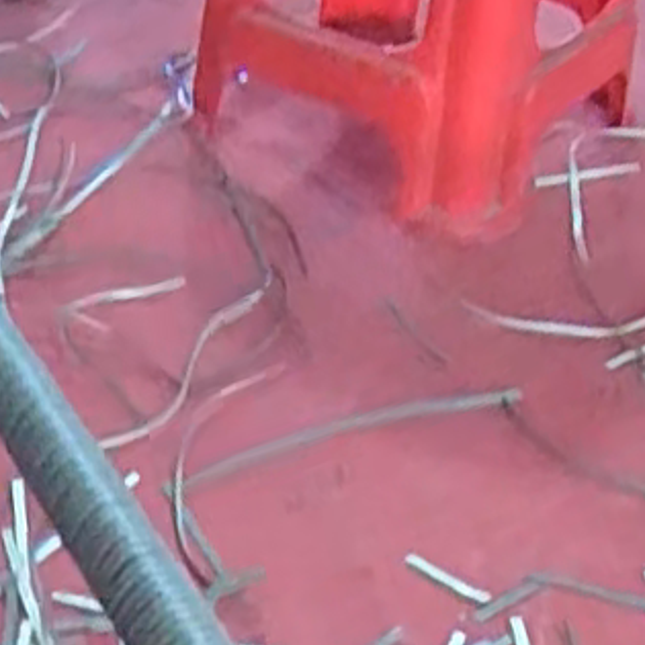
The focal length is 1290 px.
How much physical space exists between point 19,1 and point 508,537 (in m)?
0.958

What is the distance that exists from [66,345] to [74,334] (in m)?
0.011

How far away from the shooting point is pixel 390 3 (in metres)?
1.610

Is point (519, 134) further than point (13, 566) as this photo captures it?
Yes

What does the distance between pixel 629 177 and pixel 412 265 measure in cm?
29.1

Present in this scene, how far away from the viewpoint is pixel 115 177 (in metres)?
1.277

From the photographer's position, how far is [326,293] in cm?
118.2

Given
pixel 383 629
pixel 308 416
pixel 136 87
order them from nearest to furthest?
pixel 383 629
pixel 308 416
pixel 136 87

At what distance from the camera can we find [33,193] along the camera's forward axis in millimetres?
1237

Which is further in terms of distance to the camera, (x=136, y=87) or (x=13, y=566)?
(x=136, y=87)

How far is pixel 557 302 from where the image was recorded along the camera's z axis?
119.2cm

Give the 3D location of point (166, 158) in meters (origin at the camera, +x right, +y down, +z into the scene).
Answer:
(-0.159, -0.168, 1.312)

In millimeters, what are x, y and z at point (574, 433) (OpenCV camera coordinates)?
(198, 87, 1056)

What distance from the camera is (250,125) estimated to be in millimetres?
1338

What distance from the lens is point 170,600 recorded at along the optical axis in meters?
0.415

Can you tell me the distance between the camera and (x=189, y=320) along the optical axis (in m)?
1.122

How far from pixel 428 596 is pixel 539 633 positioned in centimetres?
7.8

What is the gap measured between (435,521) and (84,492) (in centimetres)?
56.2

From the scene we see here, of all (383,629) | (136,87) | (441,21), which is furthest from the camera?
(136,87)

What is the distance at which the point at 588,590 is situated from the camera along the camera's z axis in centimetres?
92.9

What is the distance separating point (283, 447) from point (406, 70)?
423 mm

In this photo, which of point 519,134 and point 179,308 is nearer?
point 179,308

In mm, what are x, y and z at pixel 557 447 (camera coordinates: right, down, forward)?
(184, 97, 1048)
